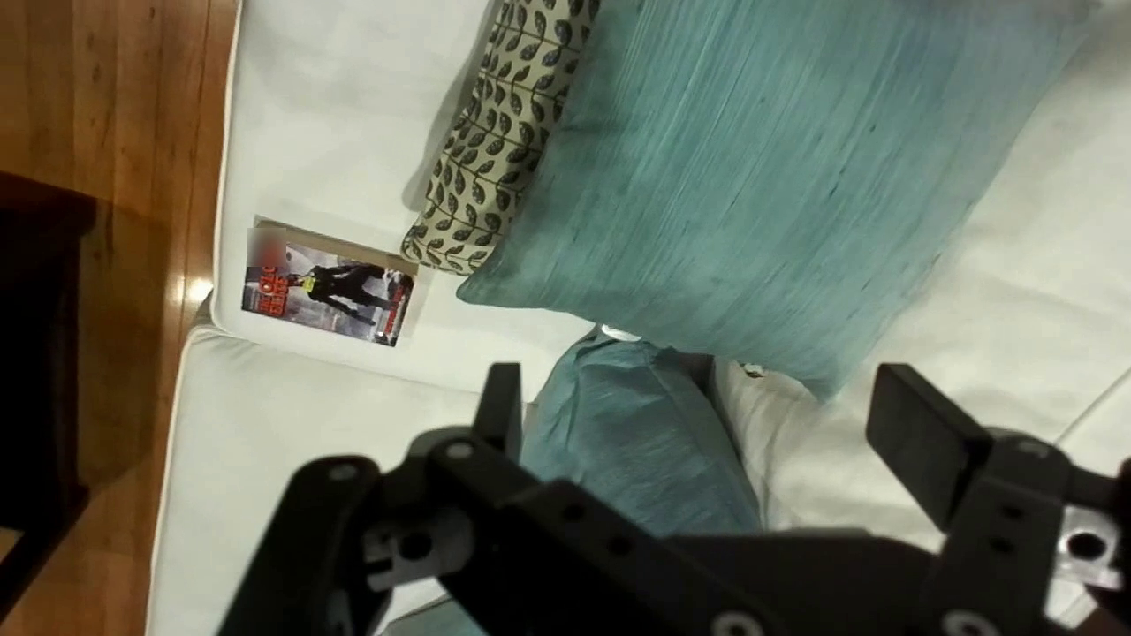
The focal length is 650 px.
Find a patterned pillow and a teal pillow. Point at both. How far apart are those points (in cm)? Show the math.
Patterned pillow: pixel (540, 34), depth: about 52.6 cm
Teal pillow: pixel (787, 131), depth: about 42.4 cm
Offset across the image: about 19.9 cm
Depth offset = 52.6 - 42.4 = 10.2 cm
Straight-line distance = sqrt(offset across the image^2 + depth offset^2) = sqrt(19.9^2 + 10.2^2) = 22.4 cm
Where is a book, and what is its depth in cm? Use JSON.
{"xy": [323, 283], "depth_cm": 71.3}
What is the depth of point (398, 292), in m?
0.731
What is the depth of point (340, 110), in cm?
65.1
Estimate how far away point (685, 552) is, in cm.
9.1
